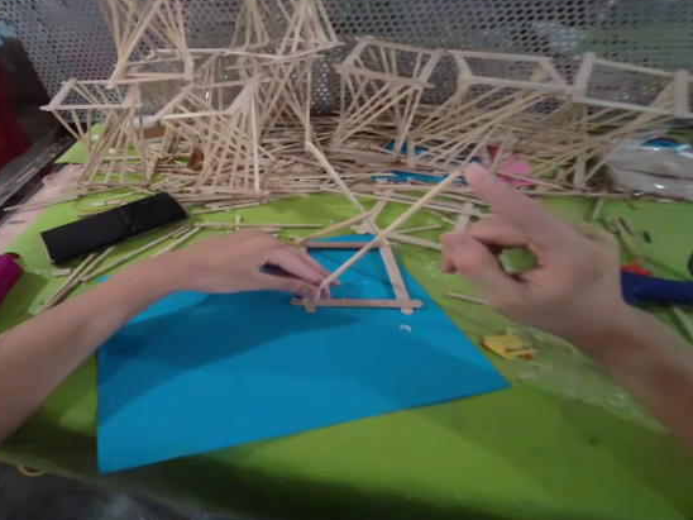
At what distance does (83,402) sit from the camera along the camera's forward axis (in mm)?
275

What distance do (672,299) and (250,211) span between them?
1.257 ft

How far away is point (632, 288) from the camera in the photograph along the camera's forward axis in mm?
423

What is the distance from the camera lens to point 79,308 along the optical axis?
0.260 meters

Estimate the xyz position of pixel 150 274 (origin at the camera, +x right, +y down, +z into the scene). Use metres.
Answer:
(-0.149, 0.017, 0.285)

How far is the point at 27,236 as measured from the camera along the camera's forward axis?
0.375 meters

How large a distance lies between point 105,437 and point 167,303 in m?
0.141

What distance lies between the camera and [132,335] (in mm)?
319

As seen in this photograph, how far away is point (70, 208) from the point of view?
429 mm

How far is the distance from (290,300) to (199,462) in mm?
172

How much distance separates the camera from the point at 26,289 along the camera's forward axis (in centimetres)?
33.1

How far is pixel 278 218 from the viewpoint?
1.509ft

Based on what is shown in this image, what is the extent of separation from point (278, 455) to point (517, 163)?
0.537m

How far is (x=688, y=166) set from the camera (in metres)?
0.624

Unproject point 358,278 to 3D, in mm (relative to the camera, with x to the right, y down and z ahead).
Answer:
(8, 22, 410)

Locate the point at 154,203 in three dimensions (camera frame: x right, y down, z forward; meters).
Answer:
(-0.312, -0.122, 0.597)

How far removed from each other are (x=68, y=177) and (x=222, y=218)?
0.811ft
